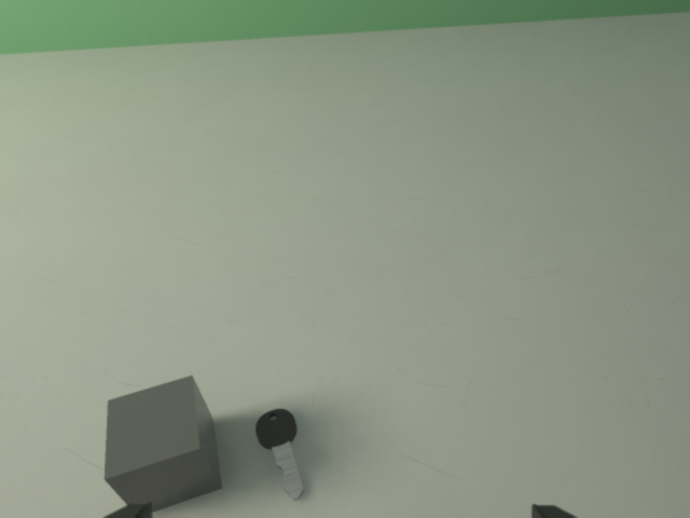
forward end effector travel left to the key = 129 millimeters
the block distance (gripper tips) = 124 millimeters
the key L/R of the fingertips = left
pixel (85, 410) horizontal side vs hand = left
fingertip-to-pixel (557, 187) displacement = 161 millimeters right / 91 millimeters up / 275 millimeters forward
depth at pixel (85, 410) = 264 millimeters
